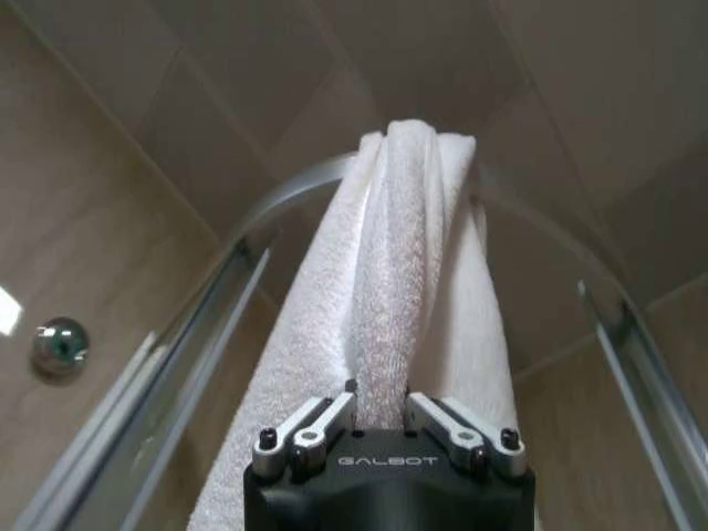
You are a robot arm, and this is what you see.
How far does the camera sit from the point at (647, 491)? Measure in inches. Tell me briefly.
The distance between the lens and the point at (647, 491) is 30.6 inches.

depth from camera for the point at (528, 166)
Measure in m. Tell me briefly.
The z-distance from the camera to the point at (528, 166) is 0.861 meters.

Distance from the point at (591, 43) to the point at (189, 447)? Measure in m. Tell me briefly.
The point at (189, 447) and the point at (591, 43) are 1.081 meters apart.

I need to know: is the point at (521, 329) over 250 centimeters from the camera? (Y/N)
N.

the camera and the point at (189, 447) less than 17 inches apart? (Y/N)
N.

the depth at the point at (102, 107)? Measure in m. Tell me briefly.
From the viewpoint of this photo, the point at (102, 107) is 0.996 meters away.

